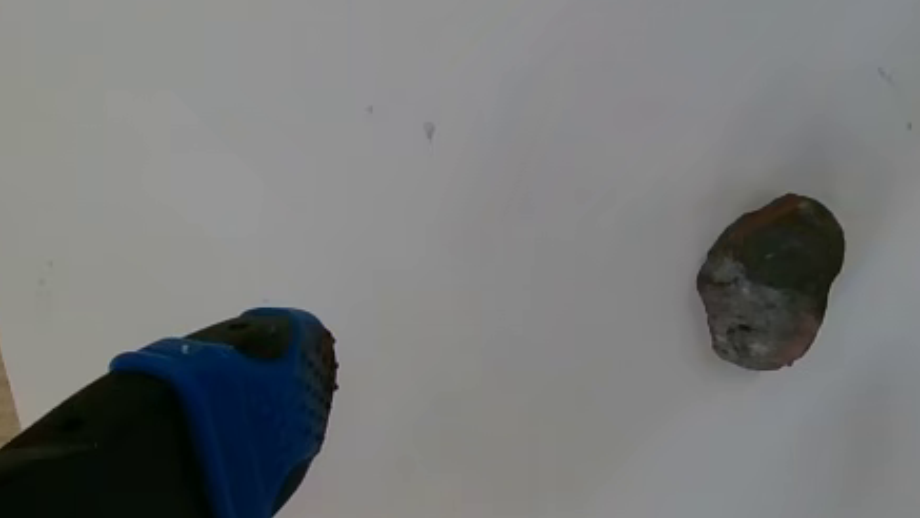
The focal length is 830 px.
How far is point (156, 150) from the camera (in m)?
0.137
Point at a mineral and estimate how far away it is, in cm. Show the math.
Location: (769, 281)
Edges: (737, 363), (795, 194)
Apparent size = √((795 - 737)² + (363 - 194)²) = 179 px
Actual size ≈ 2.8 cm
Distance = focal length × actual size / apparent size = 830 × 2.8 / 179 = 13.0 cm
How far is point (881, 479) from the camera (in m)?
0.152
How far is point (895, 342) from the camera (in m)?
0.146
